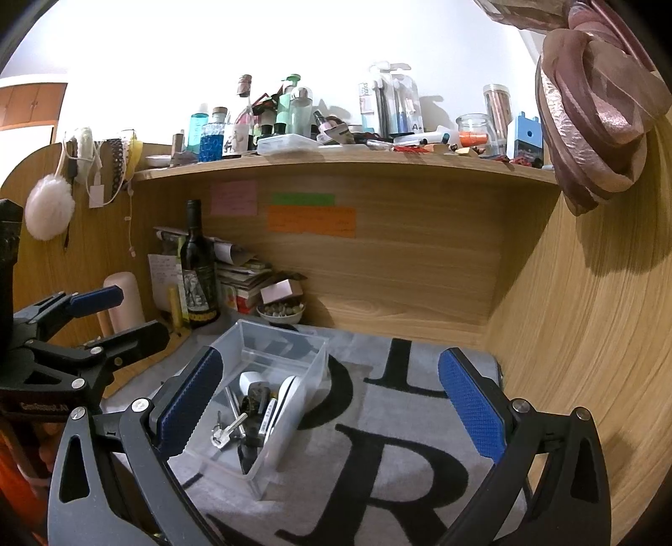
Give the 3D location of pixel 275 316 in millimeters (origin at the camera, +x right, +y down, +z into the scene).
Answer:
(-113, 79, 535)

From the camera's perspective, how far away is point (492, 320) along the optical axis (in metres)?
0.468

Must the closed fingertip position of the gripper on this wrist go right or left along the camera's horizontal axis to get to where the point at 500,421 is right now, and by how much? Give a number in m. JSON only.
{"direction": "right", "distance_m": 0.053}

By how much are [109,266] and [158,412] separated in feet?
1.809

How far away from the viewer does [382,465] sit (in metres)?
0.250

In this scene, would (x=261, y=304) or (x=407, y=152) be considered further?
(x=261, y=304)

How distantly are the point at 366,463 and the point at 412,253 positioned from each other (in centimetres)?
40.4

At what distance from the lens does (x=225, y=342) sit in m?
0.388

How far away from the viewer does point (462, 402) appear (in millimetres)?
84

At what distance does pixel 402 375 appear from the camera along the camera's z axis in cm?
42.0

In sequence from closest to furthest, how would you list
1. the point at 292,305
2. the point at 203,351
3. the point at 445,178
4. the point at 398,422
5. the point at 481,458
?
the point at 203,351 < the point at 481,458 < the point at 398,422 < the point at 445,178 < the point at 292,305

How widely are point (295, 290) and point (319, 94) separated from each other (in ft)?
1.509

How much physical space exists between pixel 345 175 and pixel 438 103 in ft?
0.876

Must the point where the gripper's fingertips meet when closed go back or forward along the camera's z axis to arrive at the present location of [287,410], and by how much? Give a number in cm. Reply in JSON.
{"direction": "forward", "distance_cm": 14.0}

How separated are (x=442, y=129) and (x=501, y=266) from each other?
0.997ft

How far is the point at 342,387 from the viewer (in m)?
0.396

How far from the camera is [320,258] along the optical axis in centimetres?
58.4

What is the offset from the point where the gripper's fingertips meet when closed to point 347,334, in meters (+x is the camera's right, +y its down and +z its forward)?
(0.039, 0.081, 0.416)

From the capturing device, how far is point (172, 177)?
411 millimetres

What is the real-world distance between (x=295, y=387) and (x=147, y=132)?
3.207 feet

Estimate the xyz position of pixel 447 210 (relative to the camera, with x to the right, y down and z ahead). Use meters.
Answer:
(0.238, -0.138, 0.471)

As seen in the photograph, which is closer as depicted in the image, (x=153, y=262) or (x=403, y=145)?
(x=403, y=145)

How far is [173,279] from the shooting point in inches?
21.19

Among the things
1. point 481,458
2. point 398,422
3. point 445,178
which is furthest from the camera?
point 445,178

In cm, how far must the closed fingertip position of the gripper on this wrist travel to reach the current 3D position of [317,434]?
24.1

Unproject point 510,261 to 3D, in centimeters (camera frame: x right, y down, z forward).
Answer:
(34.6, -3.3, 40.8)

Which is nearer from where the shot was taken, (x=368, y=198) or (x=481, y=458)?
(x=481, y=458)
